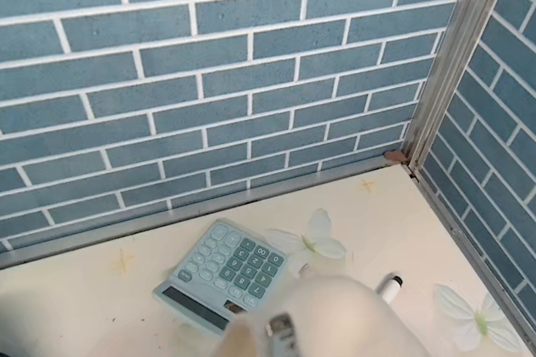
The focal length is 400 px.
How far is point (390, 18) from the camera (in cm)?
51.4
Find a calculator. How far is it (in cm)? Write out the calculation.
Position in the image: (227, 274)
Opposite edges: (188, 319), (259, 238)
Apparent size = sqrt((259 - 188)^2 + (319 - 238)^2) = 108 px
Actual size ≈ 14.0 cm
Depth = focal length * actual size / apparent size = 400 * 14.0 / 108 = 51.9 cm
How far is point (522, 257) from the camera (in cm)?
58.3
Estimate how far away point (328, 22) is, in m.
0.49
